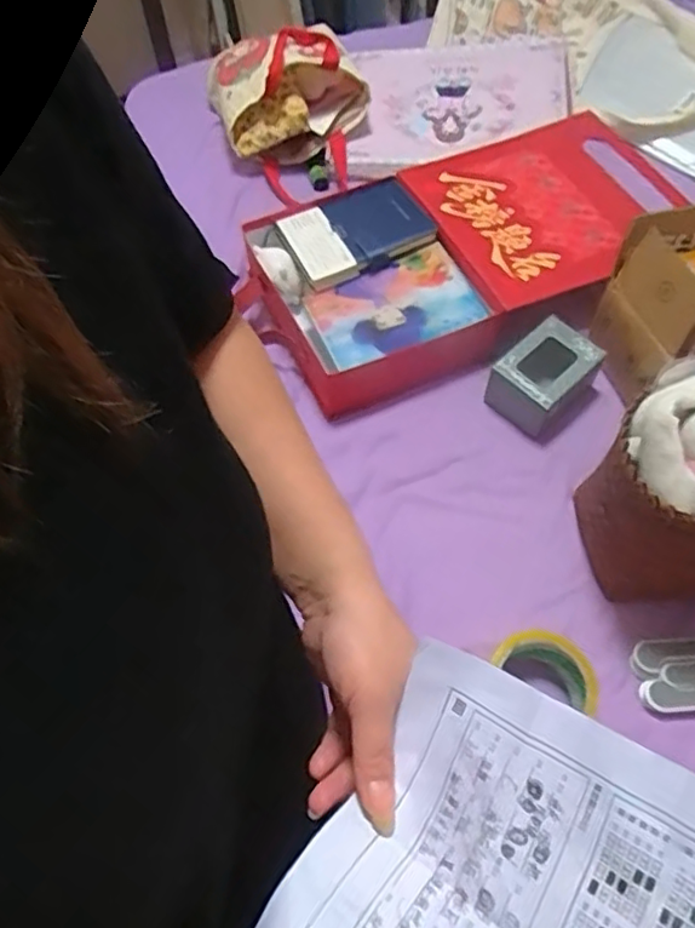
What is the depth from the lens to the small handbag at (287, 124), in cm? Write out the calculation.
Opposite edges: (289, 25), (288, 206)
Physical size across the line of sight ≈ 27.1 cm
Size in the image = √((289 − 288)² + (206 − 25)²) = 181 px
Focal length ≈ 690 px
Depth = focal length × physical size / size in the image = 690 × 27.1 / 181 = 103.3 cm
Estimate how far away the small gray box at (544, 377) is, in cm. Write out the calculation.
Opposite edges: (579, 332), (504, 418)
Physical size across the line of sight ≈ 13.4 cm
Size in the image = √((579 − 504)² + (418 − 332)²) = 114 px
Depth = focal length × physical size / size in the image = 690 × 13.4 / 114 = 81.1 cm
